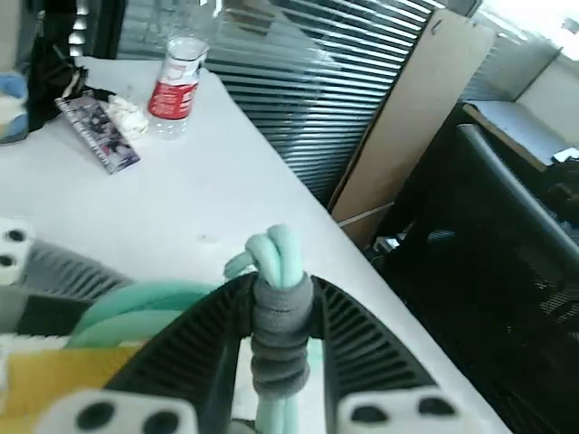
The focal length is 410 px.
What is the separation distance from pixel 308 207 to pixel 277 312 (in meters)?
0.48

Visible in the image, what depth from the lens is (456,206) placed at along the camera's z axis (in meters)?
0.59

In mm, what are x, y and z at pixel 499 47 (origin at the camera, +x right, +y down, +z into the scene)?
(641, -544, 1310)

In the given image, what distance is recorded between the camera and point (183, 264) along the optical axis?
16.85 inches

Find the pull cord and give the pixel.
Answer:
[273, 258]

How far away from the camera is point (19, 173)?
41.5 centimetres

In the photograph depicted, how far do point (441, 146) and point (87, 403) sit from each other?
1482 millimetres

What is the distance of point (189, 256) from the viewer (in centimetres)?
43.9

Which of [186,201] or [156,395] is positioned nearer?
[156,395]

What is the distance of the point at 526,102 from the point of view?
169.0 centimetres

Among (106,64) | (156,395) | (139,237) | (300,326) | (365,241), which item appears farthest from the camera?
(365,241)

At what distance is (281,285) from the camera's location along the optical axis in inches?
4.44

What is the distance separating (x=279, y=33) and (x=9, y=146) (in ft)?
1.92

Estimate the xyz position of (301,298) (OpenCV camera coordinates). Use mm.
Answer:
(1, 23, 113)

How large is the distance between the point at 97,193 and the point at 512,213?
47.6 centimetres

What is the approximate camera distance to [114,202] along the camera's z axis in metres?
0.44

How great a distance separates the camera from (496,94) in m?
1.55

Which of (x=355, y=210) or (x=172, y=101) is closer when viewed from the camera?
(x=172, y=101)
